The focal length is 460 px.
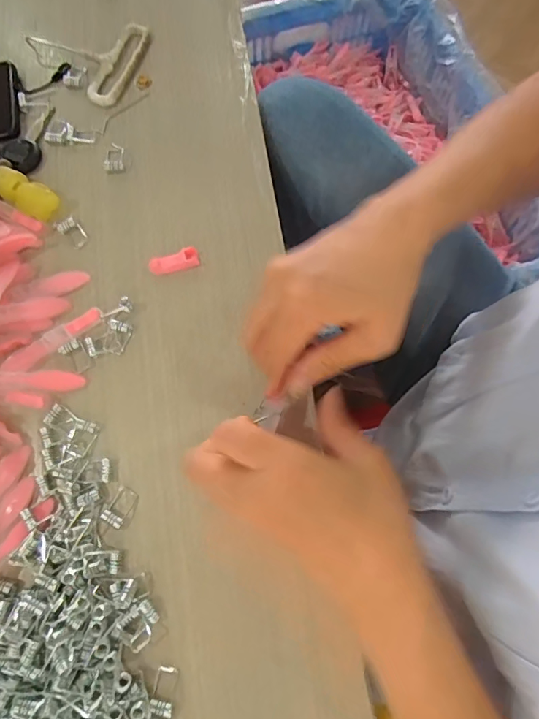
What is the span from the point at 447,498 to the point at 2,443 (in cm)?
28.9

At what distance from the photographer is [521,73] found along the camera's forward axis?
4.319 feet

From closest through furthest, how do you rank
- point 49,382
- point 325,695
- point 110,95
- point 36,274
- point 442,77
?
point 325,695 → point 49,382 → point 36,274 → point 110,95 → point 442,77

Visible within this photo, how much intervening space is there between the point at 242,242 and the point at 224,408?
0.12 meters

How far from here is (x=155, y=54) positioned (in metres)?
0.39

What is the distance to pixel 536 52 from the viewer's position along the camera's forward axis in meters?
1.31

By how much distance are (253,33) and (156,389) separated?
34.28 inches

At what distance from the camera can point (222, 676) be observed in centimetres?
25.8

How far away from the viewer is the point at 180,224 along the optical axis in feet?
1.12

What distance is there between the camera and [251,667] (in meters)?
0.26

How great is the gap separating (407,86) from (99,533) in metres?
1.01

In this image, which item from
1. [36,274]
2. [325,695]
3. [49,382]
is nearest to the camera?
[325,695]

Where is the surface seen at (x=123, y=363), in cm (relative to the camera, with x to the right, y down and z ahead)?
(-9.9, 0.3, 30.7)

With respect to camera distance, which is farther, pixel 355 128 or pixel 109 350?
pixel 355 128

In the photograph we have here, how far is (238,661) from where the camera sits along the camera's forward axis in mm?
259

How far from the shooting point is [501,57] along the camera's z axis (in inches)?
52.22

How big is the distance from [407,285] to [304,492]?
121mm

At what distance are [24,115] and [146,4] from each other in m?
0.15

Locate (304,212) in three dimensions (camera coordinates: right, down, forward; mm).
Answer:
(30, -128, 395)

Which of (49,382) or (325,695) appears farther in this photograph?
(49,382)

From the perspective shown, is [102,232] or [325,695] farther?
[102,232]

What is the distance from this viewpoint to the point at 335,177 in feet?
1.22

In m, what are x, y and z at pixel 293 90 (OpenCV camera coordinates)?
(0.019, -0.219, 0.371)
